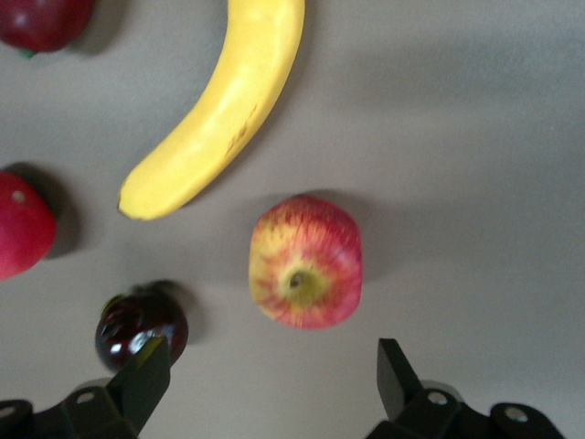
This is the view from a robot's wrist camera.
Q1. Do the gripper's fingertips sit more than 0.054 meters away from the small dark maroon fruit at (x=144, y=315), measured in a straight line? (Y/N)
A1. Y

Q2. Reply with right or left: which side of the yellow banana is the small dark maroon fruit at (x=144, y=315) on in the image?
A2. left

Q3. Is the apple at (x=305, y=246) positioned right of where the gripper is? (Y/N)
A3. Y

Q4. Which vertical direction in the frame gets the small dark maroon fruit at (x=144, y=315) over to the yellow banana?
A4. up

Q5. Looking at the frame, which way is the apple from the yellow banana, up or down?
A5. down

